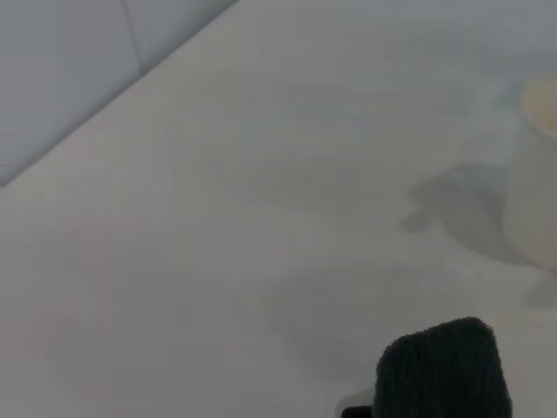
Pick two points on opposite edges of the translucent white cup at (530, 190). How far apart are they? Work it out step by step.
Actual size ≈ 8.9 cm
Edges: (530, 84), (530, 259)
Size in the image = 259 - 84 = 175 px
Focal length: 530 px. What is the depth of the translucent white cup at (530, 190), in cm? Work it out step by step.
Distance = focal length * actual size / size in the image = 530 * 8.9 / 175 = 27.0 cm
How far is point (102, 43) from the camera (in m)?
0.406
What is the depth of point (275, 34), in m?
0.507
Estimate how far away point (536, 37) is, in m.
0.479
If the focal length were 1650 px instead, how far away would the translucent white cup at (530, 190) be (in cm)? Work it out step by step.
Distance = focal length * actual size / size in the image = 1650 * 8.9 / 175 = 83.9 cm
